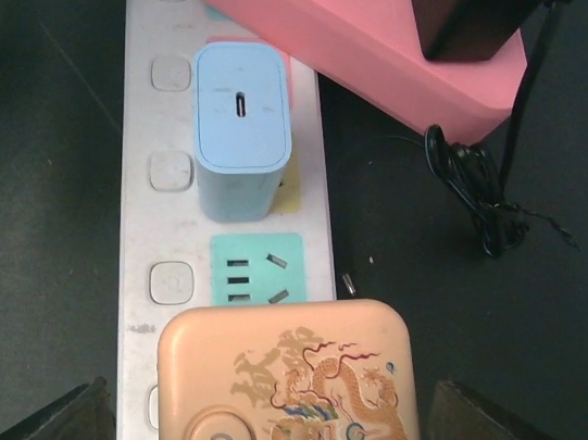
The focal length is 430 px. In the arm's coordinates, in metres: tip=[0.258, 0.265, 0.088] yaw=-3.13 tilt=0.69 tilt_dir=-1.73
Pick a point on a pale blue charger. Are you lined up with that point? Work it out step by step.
Pale blue charger: pixel (244, 139)
Going straight down, the gripper lands at: (272, 405)
Gap right in the picture ≈ -0.006 m
Gap up in the picture ≈ 0.069 m
Picture right, in the arm's axes = (cos(yaw), sin(yaw)) = (cos(-3.13), sin(-3.13)) = (-1.000, -0.012)
Picture up, in the arm's axes = (-sin(yaw), cos(yaw)) = (0.012, -1.000)
Move = gap right × picture right + gap up × picture up = -0.006 × (-1.000, -0.012) + 0.069 × (0.012, -1.000) = (0.007, -0.069) m
Goal = tip + move = (0.258, 0.265) + (0.007, -0.069) = (0.265, 0.196) m
Distance to move = √(0.007² + (-0.069)²) = 0.069 m
Lined up (within 0.02 m)? 0.069 ≥ 0.02, so no
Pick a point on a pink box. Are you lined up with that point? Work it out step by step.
Pink box: pixel (359, 39)
Going straight down, the gripper lands at: (272, 405)
Gap right in the picture ≈ 0.033 m
Gap up in the picture ≈ 0.115 m
Picture right, in the arm's axes = (cos(yaw), sin(yaw)) = (cos(-3.13), sin(-3.13)) = (-1.000, -0.012)
Picture up, in the arm's axes = (-sin(yaw), cos(yaw)) = (0.012, -1.000)
Move = gap right × picture right + gap up × picture up = 0.033 × (-1.000, -0.012) + 0.115 × (0.012, -1.000) = (-0.032, -0.115) m
Goal = tip + move = (0.258, 0.265) + (-0.032, -0.115) = (0.226, 0.150) m
Distance to move = √((-0.032)² + (-0.115)²) = 0.119 m
Lined up (within 0.02 m)? 0.119 ≥ 0.02, so no
